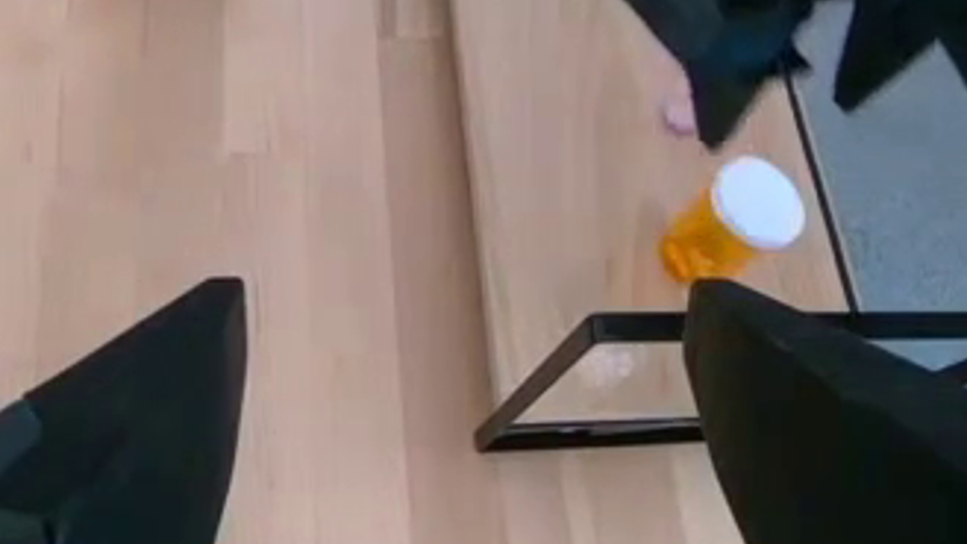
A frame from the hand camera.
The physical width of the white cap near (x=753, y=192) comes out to 46mm.
